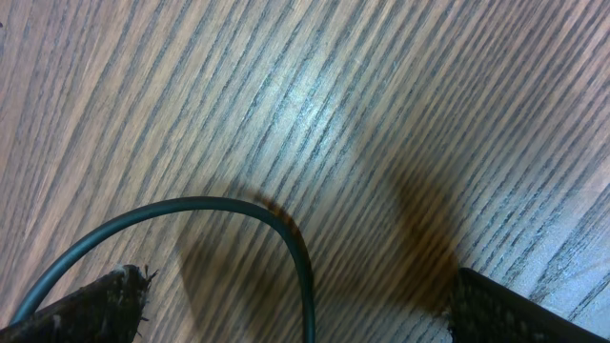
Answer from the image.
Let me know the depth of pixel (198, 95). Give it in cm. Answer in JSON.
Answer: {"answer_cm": 11}
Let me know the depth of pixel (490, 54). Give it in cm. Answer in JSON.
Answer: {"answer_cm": 9}
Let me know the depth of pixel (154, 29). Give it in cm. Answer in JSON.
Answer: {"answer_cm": 11}
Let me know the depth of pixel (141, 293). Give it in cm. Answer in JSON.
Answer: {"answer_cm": 9}
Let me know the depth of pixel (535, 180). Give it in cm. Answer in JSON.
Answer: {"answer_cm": 9}
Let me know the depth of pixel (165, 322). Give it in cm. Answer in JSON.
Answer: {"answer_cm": 12}
